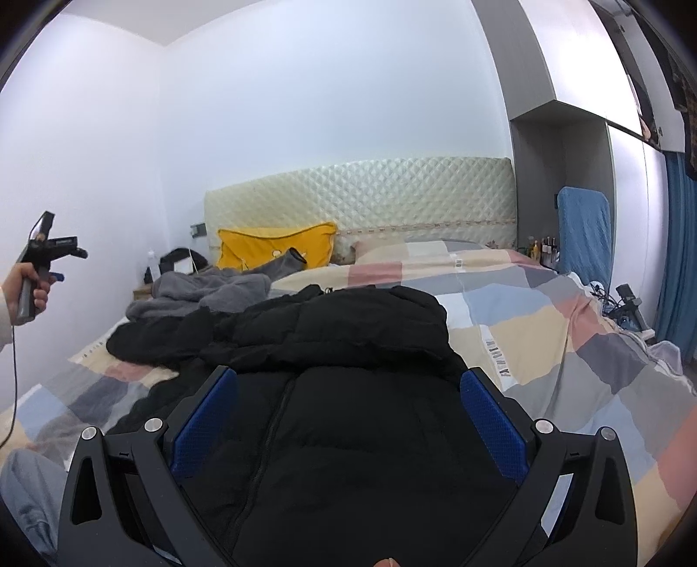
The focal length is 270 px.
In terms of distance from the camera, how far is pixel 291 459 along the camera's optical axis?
9.17 inches

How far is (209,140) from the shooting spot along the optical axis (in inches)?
52.01

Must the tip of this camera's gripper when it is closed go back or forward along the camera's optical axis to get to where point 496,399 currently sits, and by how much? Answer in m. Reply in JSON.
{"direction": "back", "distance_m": 0.048}

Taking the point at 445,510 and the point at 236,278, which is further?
the point at 236,278

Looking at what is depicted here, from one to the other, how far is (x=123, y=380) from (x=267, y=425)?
0.446 metres

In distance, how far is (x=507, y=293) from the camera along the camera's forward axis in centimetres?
65.2

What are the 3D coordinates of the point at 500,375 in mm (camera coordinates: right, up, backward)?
(262, -143, -383)

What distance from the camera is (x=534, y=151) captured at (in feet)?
3.382

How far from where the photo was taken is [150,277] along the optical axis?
4.365ft

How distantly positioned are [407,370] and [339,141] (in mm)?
1251

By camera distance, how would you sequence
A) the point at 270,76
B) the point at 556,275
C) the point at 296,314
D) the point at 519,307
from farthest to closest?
1. the point at 270,76
2. the point at 556,275
3. the point at 519,307
4. the point at 296,314

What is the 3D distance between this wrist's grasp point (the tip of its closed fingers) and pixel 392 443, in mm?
180

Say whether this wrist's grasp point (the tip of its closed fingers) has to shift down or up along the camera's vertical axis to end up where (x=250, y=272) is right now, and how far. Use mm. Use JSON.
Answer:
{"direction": "up", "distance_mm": 114}

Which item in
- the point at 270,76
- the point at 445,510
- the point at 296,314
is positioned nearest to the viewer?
the point at 445,510

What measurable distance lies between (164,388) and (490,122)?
5.601 feet

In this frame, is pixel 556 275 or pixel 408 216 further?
pixel 408 216

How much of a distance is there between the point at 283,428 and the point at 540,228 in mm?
1531

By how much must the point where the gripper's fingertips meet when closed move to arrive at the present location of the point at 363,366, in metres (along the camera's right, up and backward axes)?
(0.024, -0.075, -0.257)

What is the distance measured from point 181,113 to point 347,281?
1.680 m

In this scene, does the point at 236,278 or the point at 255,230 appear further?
the point at 255,230

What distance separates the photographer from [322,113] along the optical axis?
3.957 ft

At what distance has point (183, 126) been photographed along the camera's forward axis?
130.3 cm

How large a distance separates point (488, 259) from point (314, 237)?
29.25 inches

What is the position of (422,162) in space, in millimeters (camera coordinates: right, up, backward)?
(372, 620, -1159)

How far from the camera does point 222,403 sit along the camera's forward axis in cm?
9.5

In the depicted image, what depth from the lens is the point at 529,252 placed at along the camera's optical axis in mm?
1167

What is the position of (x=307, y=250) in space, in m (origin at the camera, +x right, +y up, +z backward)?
(-0.170, 0.179, -1.175)
